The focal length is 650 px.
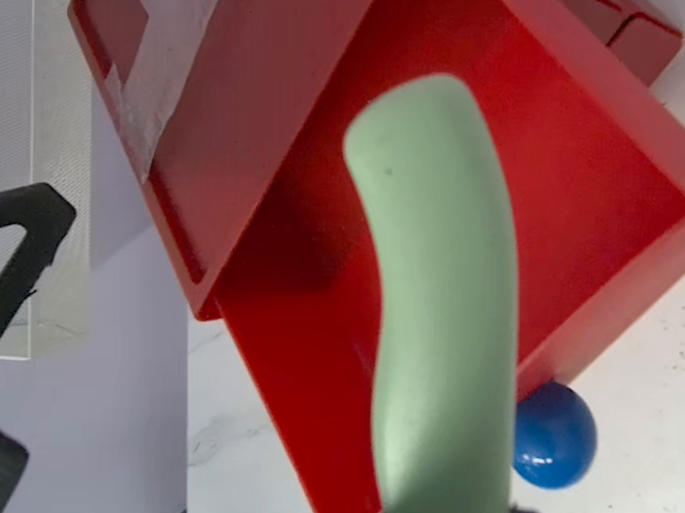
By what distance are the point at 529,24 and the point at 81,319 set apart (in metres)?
0.51

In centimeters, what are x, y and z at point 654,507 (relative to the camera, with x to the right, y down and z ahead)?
(18.1, 13.4, 36.9)

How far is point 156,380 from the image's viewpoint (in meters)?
0.81

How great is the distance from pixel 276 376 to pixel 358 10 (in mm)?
153

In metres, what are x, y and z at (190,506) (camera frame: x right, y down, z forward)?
(-0.158, 0.249, 0.779)

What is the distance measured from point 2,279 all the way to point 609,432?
32.3 centimetres

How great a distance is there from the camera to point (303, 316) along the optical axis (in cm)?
32.5

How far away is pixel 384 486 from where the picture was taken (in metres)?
0.09

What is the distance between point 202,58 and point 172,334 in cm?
57.0

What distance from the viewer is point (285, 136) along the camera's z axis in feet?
0.81

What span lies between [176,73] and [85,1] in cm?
10.7

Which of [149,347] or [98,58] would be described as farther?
[149,347]

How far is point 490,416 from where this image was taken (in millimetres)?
89

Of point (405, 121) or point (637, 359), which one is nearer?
point (405, 121)

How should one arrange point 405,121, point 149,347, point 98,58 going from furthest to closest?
point 149,347, point 98,58, point 405,121

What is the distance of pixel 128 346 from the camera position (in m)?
0.78

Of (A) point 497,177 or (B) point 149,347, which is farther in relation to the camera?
(B) point 149,347

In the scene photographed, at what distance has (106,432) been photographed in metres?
0.78

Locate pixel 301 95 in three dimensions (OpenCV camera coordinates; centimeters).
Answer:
(-1.4, -5.6, 23.9)

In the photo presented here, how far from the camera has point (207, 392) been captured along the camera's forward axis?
743mm

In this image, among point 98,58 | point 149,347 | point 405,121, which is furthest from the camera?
point 149,347

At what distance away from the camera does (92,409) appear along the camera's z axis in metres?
0.77

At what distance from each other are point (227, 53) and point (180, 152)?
0.05 meters
